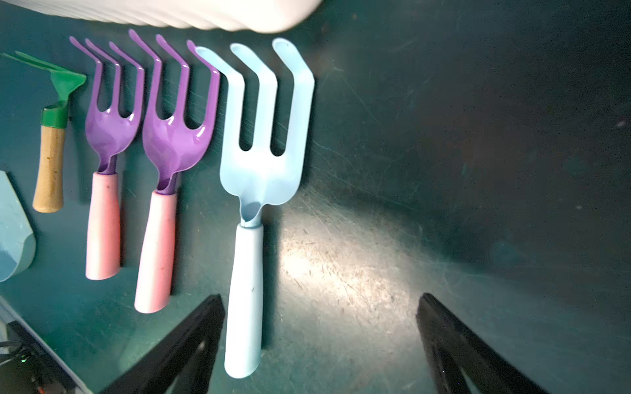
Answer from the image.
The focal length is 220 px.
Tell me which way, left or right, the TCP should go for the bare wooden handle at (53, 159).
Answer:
Easy: left.
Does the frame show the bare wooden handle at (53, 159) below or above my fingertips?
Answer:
In the frame, the bare wooden handle at (53, 159) is above the fingertips.
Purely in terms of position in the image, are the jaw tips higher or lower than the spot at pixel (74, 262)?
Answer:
The jaw tips are lower in the image.
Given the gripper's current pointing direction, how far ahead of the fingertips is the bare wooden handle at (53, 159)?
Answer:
I'd say 162 mm.
